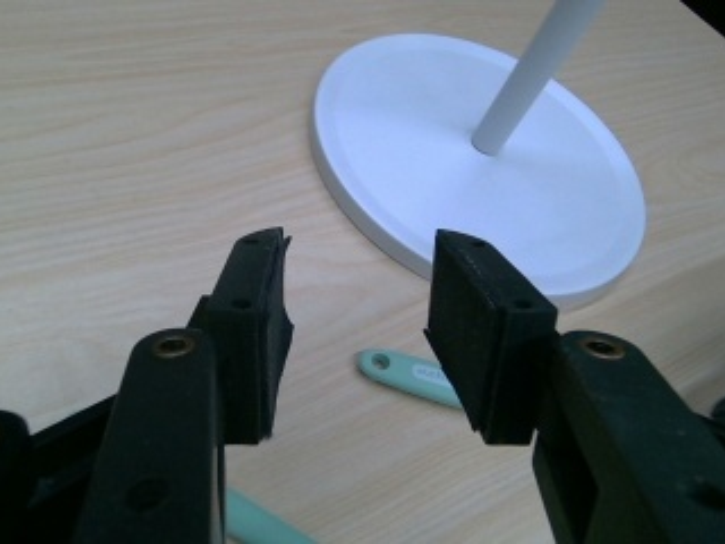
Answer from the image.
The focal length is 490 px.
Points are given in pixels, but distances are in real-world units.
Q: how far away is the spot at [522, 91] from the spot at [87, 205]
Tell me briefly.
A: roughly 0.223 metres
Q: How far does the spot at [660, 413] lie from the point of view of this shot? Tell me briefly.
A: About 0.064 metres from the camera.
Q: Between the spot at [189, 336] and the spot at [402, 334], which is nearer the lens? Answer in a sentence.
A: The spot at [189, 336] is in front.
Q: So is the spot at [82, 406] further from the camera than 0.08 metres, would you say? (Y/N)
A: Y
